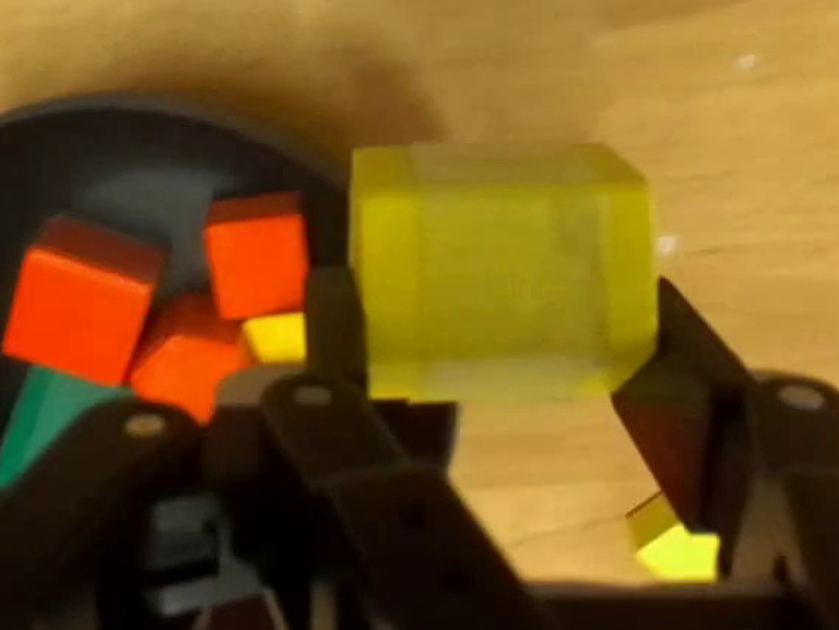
Operator: If a finger tracing straight across the picture must touch the red block near (93, 269) before the yellow block near (500, 229), does it start from the right or left? Answer in JSON.
Robot: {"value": "left"}
Operator: At a constant speed, which of the red block near (93, 269) or the yellow block near (500, 229) would the camera reach sooner if heading straight for it? Answer in JSON.
Robot: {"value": "the yellow block"}
Operator: Moving rightward in the image from the yellow block near (500, 229), is the gripper heading toward or away from the red block near (93, 269)? Answer in JSON.
Robot: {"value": "away from"}
